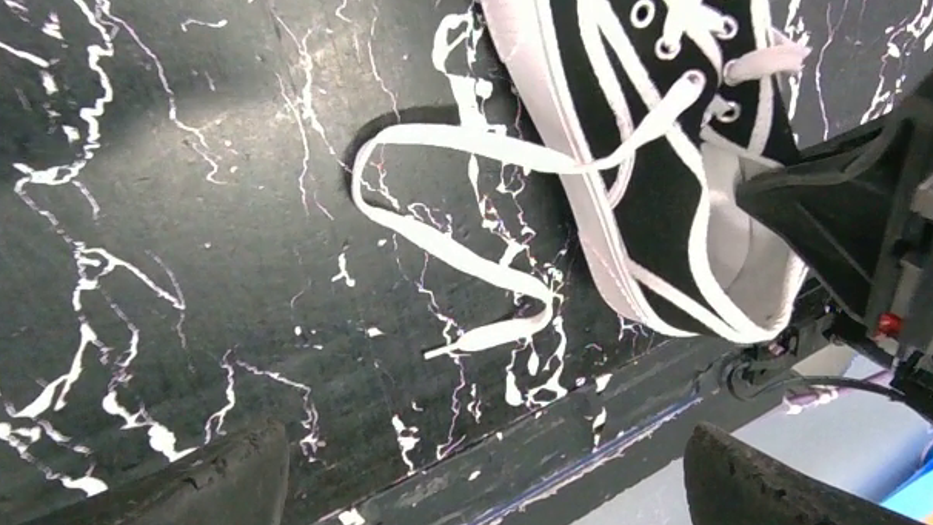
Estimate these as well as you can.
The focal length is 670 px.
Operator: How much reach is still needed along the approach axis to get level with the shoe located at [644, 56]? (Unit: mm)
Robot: 142 mm
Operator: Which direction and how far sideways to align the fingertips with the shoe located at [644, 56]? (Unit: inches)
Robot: right by 2.1 in
